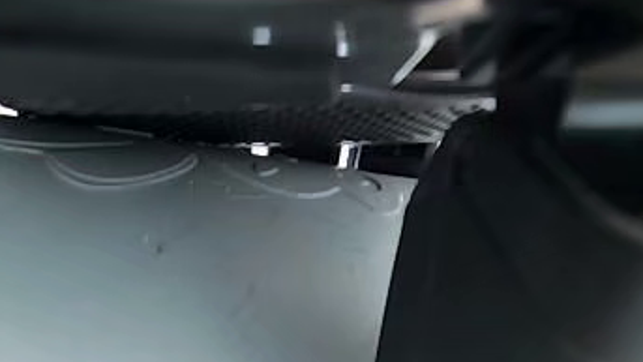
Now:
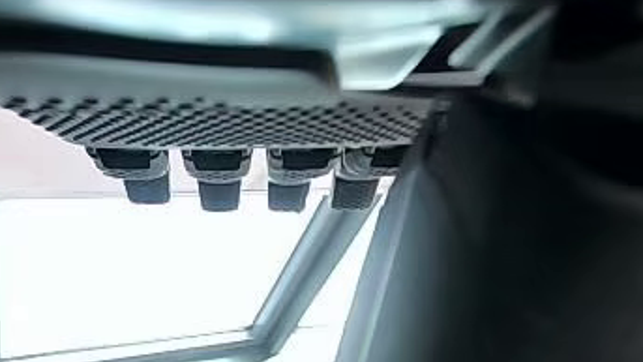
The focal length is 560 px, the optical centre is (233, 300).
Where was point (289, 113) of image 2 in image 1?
on the gripper
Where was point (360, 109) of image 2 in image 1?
on the gripper
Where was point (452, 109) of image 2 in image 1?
on the gripper
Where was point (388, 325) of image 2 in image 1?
moved
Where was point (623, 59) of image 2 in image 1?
on the gripper
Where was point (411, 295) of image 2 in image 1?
moved
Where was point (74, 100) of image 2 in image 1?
on the gripper
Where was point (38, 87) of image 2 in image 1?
on the gripper
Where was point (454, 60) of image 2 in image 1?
on the gripper
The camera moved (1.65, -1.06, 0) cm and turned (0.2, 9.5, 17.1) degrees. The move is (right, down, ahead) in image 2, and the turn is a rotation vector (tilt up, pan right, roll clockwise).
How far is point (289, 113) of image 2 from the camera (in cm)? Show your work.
In image 1: it moves with the camera, so can't triangulate
Depth ≈ 6.7 cm
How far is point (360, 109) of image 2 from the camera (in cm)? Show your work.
In image 1: it moves with the camera, so can't triangulate
Depth ≈ 6.5 cm
